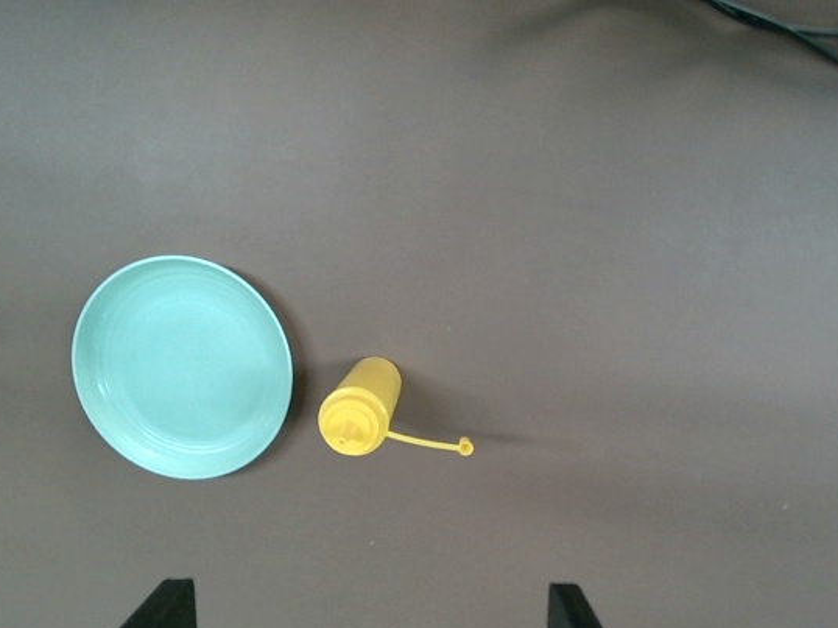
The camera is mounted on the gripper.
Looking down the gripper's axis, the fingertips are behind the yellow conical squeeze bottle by 0.233 m.
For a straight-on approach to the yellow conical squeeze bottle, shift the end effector 0.027 m left and 0.009 m up.
